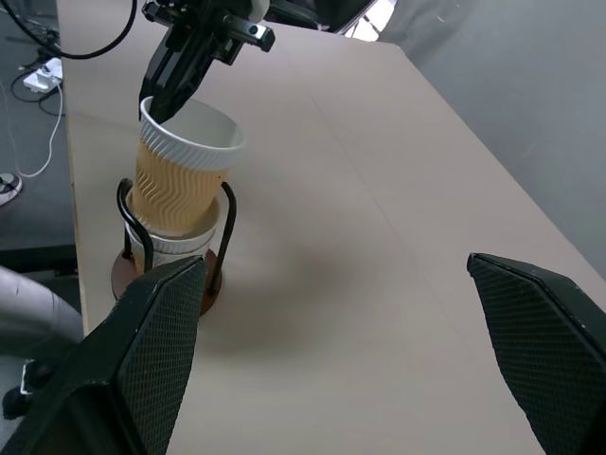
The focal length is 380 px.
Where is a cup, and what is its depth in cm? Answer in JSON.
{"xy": [186, 154], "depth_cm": 23.2}
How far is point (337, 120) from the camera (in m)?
0.655
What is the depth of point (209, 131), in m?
0.287
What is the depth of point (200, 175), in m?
0.247
